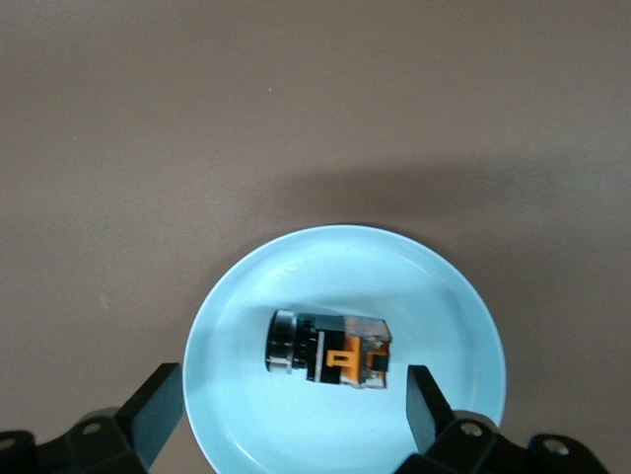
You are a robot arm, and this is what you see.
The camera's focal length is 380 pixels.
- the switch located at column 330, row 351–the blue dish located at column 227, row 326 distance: 67 millimeters
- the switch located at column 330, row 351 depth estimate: 202 millimeters
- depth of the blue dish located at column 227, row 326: 229 millimeters
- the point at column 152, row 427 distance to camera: 124 millimeters
